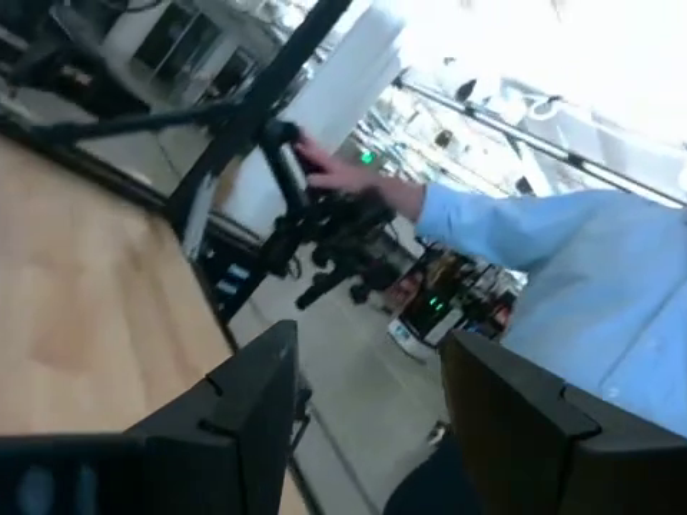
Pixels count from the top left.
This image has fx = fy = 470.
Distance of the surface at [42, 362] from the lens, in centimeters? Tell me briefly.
From where the picture was taken, the surface at [42, 362] is about 32.3 cm away.
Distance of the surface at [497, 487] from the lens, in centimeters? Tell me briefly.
From where the picture was taken, the surface at [497, 487] is about 8.0 cm away.
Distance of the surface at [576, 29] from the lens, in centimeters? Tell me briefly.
From where the picture was taken, the surface at [576, 29] is about 349.9 cm away.
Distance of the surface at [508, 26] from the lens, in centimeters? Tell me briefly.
From where the picture was taken, the surface at [508, 26] is about 398.8 cm away.
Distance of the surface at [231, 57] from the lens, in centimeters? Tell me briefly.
From where the picture was taken, the surface at [231, 57] is about 339.4 cm away.
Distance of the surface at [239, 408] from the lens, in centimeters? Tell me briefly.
From where the picture was taken, the surface at [239, 408] is about 6.4 cm away.
